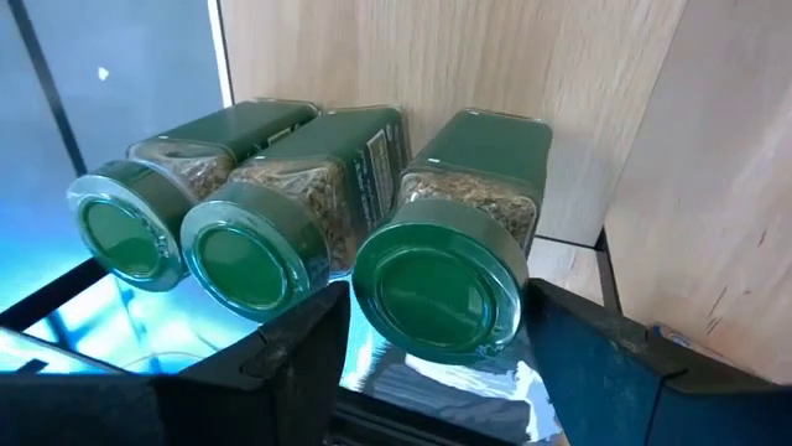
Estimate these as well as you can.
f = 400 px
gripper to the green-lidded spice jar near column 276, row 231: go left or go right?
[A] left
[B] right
[A] left
